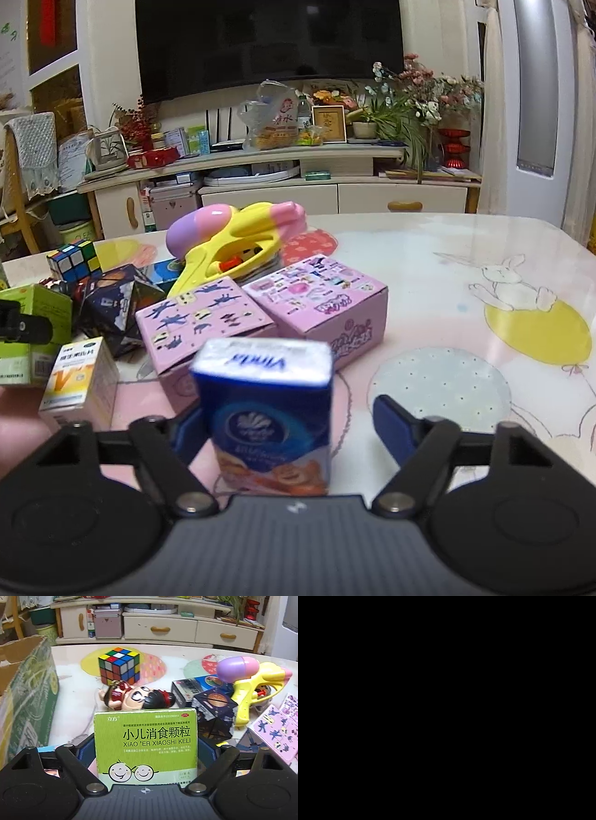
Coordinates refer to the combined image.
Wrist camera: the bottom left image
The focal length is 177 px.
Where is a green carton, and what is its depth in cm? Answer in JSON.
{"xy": [146, 743], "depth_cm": 11.4}
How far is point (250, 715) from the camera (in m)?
0.235
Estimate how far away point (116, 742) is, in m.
0.114
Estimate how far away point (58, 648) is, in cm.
39.1
